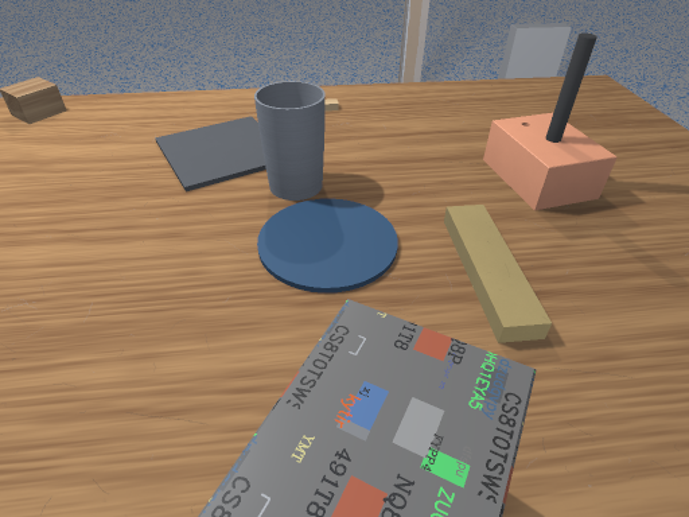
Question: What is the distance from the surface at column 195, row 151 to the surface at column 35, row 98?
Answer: 17 centimeters

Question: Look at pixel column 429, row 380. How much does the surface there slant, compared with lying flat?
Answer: 0 deg

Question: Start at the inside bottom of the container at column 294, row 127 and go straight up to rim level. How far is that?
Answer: 7 centimeters

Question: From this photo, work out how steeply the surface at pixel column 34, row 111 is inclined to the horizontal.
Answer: 90 deg

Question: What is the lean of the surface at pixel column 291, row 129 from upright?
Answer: 2 deg

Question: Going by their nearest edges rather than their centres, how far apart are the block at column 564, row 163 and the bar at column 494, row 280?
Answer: 4 centimeters

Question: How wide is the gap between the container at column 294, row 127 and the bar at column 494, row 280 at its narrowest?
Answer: 9 centimeters

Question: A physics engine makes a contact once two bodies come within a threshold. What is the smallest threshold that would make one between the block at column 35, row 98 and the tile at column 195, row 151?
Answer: 12 centimeters

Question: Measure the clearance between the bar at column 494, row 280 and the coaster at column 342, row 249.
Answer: 4 centimeters

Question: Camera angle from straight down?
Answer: 48 deg

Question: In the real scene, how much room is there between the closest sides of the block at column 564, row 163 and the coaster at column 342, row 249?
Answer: 10 centimeters

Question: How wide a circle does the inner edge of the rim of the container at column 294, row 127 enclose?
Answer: 4 centimeters

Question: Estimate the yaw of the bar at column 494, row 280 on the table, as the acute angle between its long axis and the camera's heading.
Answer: 7 deg

